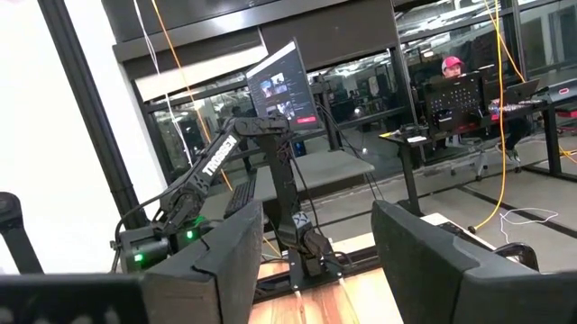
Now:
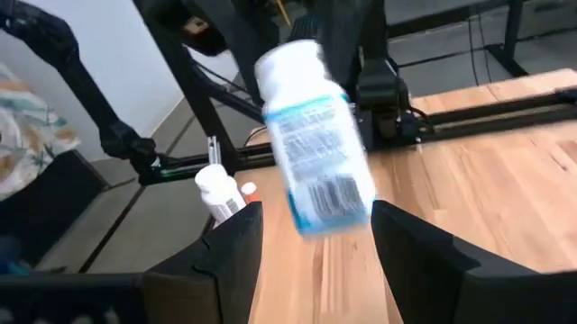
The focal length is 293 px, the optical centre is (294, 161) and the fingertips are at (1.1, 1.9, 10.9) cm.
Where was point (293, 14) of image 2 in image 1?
[234, 182]
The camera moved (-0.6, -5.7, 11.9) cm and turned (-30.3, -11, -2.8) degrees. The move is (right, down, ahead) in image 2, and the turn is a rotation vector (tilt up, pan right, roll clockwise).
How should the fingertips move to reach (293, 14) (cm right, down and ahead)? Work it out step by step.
In image 1: (234, 182)
Lens distortion: small
With the camera's turn undone = (234, 182) rotated by (30.3, 11, 2.8) degrees = (292, 16)
Disparity in y = 16 - 14 = 2 px, too small to triangulate
Depth by eye ≈ 16.7 cm
Right of the camera = (x - centre x) × depth / focal length = (293 - 294) × 16.7 / 293 = -0.1 cm
Down from the camera = (y - centre y) × depth / focal length = (14 - 161) × 16.7 / 293 = -8.4 cm
From the fingertips = (right, down, depth) - fingertips = (-0.1, -8.4, 16.7) - (1.1, 1.9, 10.9) = (-1.2, -10.3, 5.8) cm
Between the fingers? no
